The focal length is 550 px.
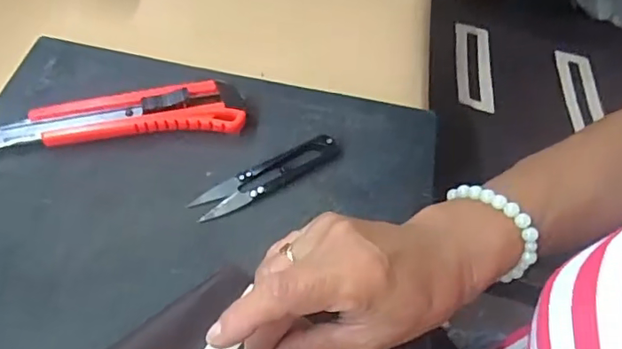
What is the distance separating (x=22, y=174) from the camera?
1.047 ft

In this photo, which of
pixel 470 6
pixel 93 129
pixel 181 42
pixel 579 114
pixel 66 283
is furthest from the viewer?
pixel 470 6

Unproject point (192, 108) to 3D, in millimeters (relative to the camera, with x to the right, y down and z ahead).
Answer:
(-75, -42, 345)

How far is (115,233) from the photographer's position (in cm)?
31.0

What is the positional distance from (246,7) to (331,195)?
266 millimetres

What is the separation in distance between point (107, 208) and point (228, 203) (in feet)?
0.237

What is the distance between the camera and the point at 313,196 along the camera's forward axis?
34.2 cm

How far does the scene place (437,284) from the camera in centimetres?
26.4

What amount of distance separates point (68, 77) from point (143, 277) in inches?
6.47

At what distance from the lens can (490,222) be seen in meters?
0.298

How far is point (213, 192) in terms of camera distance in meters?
0.332

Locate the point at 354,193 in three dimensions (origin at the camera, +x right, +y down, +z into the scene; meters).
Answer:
(0.027, 0.012, 0.350)

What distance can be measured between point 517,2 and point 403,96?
397 mm

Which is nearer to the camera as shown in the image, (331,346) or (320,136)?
(331,346)

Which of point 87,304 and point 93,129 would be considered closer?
point 87,304

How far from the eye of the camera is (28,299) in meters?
0.278

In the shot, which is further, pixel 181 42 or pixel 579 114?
pixel 579 114

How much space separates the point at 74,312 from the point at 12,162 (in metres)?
0.108

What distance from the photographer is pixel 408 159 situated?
0.371 metres

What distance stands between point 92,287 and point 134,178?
7.2cm

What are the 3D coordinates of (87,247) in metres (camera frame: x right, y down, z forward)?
(-0.128, 0.042, 0.302)

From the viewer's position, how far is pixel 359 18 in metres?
0.551

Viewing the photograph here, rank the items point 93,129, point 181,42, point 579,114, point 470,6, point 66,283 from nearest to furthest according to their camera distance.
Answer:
1. point 66,283
2. point 93,129
3. point 181,42
4. point 579,114
5. point 470,6
